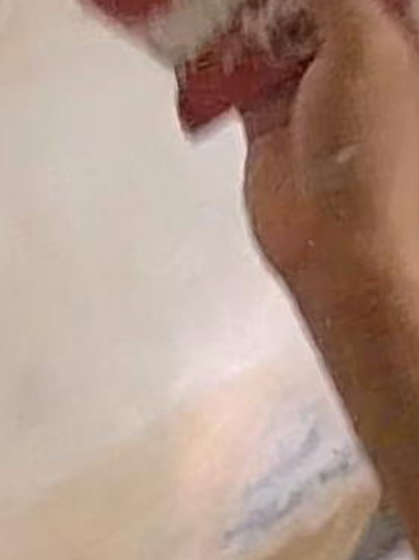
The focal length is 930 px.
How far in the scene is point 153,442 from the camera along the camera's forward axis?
0.772 metres

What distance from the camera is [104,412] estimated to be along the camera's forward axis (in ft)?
2.272

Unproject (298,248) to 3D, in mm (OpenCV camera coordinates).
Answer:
(29, -10, 313)

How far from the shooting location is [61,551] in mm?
807

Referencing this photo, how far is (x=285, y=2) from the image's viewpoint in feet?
1.096

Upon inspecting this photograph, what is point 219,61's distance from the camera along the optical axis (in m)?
0.346

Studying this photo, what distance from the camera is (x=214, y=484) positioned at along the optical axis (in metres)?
0.946

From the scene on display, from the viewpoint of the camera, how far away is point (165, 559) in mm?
984

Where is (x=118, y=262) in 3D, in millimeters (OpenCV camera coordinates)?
(-57, -11, 576)

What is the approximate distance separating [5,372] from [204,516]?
45.1 centimetres

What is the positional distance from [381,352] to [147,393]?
15.97 inches

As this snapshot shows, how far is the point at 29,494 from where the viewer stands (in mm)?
706

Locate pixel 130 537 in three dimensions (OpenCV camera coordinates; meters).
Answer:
(-0.076, 0.246, 0.881)

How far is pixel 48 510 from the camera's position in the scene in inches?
29.14
